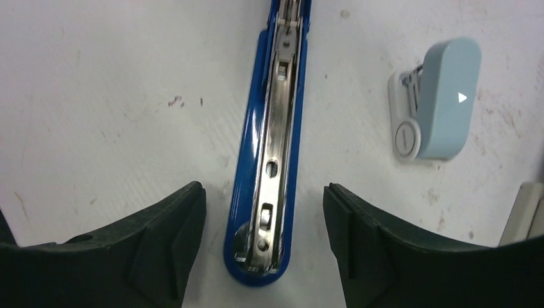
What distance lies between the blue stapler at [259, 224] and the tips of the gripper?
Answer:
Around 22 mm to the blue stapler at [259, 224].
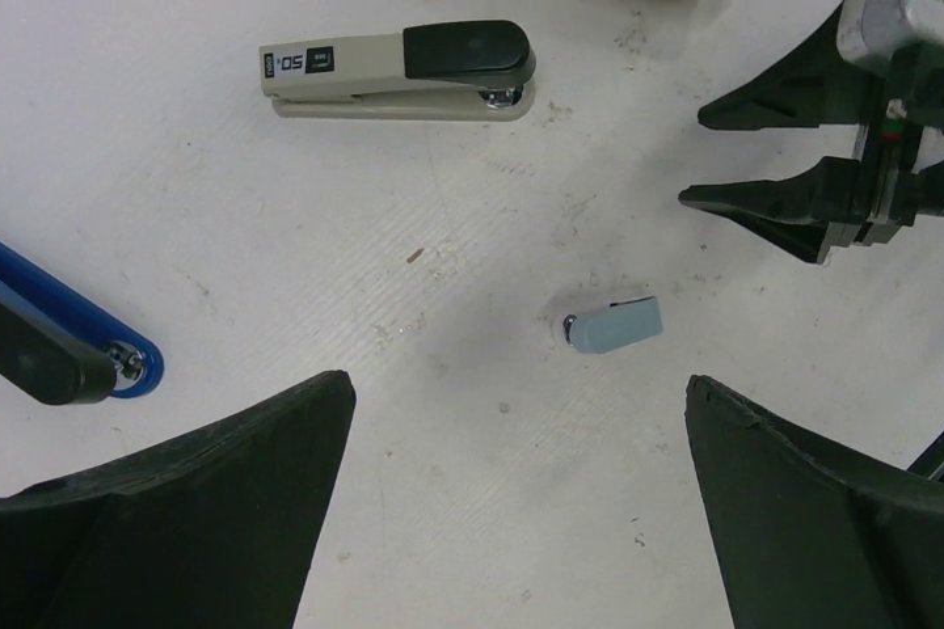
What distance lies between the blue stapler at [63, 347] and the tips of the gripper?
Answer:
Around 256 mm to the blue stapler at [63, 347].
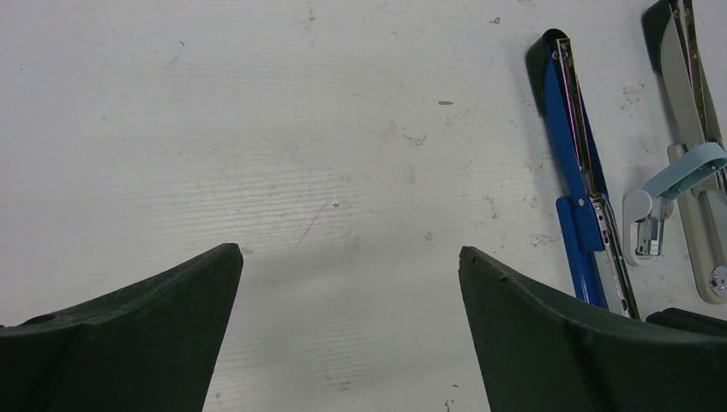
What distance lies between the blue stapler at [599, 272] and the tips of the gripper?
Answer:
Around 252 mm to the blue stapler at [599, 272].
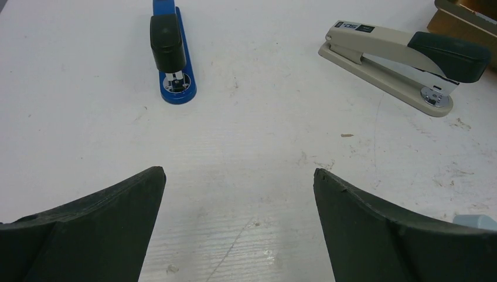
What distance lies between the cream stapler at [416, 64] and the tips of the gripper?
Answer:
Around 216 mm to the cream stapler at [416, 64].
